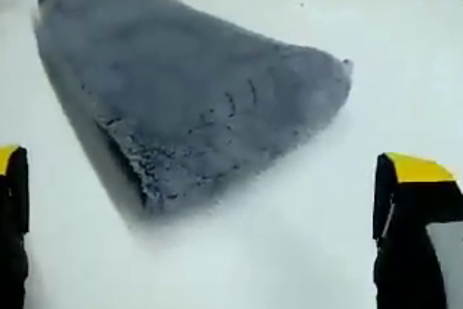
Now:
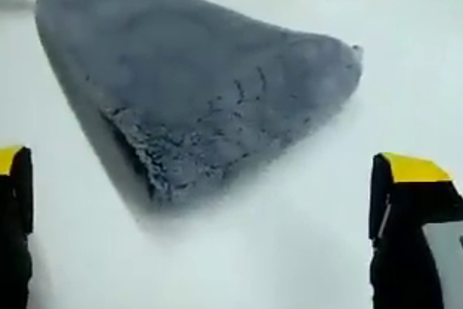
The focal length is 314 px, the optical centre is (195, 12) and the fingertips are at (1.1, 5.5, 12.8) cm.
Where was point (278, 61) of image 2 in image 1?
[269, 74]
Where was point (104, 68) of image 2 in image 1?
[98, 75]
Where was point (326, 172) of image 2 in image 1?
[314, 184]
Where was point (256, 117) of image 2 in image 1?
[246, 130]
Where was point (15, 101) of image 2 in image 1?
[10, 104]
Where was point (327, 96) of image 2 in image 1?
[317, 110]
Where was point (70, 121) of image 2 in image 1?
[64, 127]
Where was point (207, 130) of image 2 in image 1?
[198, 142]
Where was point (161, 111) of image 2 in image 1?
[154, 121]
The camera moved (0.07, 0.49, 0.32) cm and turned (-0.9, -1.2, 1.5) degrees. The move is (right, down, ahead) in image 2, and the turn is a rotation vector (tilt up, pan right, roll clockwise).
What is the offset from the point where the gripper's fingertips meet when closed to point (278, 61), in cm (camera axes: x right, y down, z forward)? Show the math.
Same point in image 1: (269, 74)
Lens distortion: small
Without the rotation = (269, 74) rotated by (0.9, 1.2, -1.5) degrees = (277, 67)
Shift in y = 67 - 61 = 6 px, too small to triangulate
Depth ~ 18.8 cm
Right of the camera ~ 5.2 cm
Down from the camera ~ 3.0 cm
From the fingertips = (right, down, depth) - fingertips = (5.2, 3.0, 18.8) - (1.1, 5.5, 12.8) = (4.1, -2.5, 6.0) cm
Between the fingers? no
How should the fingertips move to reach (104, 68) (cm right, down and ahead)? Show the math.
Same point in image 1: (98, 75)
Lens distortion: small
Without the rotation = (98, 75) rotated by (0.9, 1.2, -1.5) degrees = (107, 72)
Shift in y = 72 - 68 = 4 px, too small to triangulate
Depth ~ 19.3 cm
Right of the camera ~ -5.8 cm
Down from the camera ~ 3.6 cm
From the fingertips = (right, down, depth) - fingertips = (-5.8, 3.6, 19.3) - (1.1, 5.5, 12.8) = (-6.9, -1.9, 6.5) cm
Between the fingers? no
